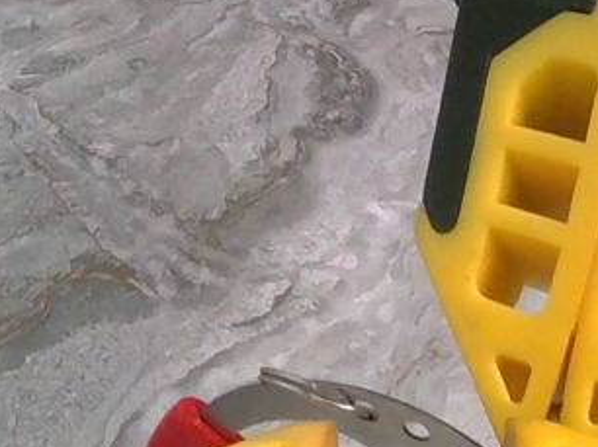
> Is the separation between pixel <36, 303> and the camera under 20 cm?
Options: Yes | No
No
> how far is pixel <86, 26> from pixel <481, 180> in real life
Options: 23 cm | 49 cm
49 cm
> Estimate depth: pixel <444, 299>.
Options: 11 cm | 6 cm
11 cm
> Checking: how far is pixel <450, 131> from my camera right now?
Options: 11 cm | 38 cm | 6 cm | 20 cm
11 cm
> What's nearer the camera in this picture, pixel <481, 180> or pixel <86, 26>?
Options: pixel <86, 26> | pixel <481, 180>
pixel <481, 180>
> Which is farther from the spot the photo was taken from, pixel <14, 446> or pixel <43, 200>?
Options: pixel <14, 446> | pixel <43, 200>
pixel <43, 200>
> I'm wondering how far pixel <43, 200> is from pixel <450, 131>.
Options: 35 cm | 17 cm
35 cm
